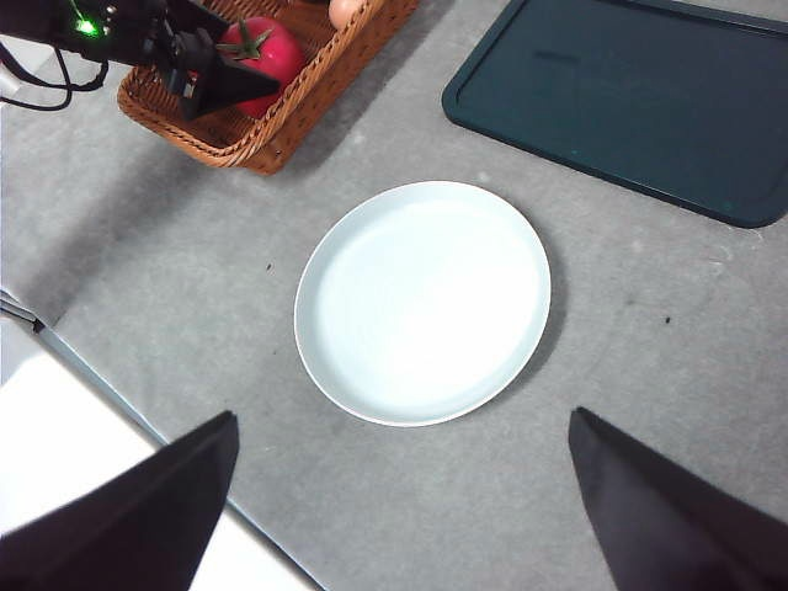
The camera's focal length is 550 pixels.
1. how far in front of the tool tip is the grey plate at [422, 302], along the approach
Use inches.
10.5
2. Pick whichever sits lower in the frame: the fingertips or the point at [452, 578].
the point at [452, 578]
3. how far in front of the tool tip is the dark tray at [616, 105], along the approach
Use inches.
13.2
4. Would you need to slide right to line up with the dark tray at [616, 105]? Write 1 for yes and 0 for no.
1
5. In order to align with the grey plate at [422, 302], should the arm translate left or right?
right
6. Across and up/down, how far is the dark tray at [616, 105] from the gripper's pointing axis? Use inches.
6.2 right; 2.1 up
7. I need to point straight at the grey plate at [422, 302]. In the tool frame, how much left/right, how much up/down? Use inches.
0.5 right; 3.1 down
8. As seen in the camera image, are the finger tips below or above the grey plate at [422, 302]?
below
